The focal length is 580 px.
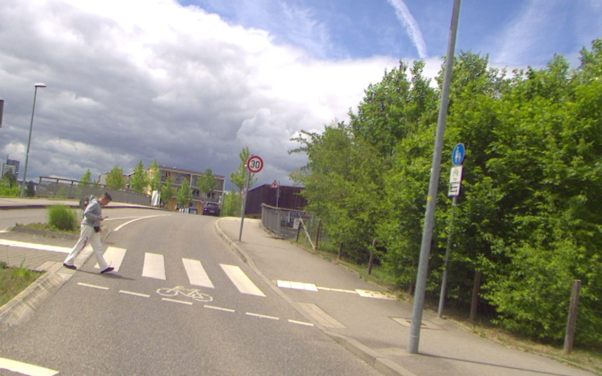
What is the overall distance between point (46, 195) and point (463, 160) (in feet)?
89.7

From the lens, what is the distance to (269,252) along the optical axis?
60.7 ft

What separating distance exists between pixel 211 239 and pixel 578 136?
13588 millimetres

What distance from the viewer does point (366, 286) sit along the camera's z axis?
1439cm

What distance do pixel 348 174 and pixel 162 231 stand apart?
24.5 ft

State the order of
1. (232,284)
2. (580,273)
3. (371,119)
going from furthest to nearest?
(371,119), (232,284), (580,273)

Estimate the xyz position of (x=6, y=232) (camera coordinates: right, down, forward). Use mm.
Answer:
(-8037, 1143, 14818)

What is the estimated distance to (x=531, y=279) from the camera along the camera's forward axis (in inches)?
407

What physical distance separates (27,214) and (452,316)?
17.5m

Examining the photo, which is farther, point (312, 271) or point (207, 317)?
point (312, 271)

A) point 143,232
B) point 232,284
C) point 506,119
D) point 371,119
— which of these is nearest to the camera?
point 506,119

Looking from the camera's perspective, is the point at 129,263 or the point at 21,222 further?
the point at 21,222

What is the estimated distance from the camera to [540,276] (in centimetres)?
988

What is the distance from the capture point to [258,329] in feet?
26.2

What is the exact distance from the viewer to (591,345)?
9.79 metres

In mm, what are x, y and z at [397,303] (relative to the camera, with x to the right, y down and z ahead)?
(2002, 2375, 12545)

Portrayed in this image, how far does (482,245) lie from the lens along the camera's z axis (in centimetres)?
1135

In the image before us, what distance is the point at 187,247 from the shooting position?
58.0 feet

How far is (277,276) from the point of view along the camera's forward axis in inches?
560

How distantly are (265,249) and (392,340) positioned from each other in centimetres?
1079

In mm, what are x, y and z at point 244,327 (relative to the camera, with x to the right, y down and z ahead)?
(-800, 1874, 7955)

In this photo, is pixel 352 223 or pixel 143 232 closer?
pixel 352 223

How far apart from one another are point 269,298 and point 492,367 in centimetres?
465
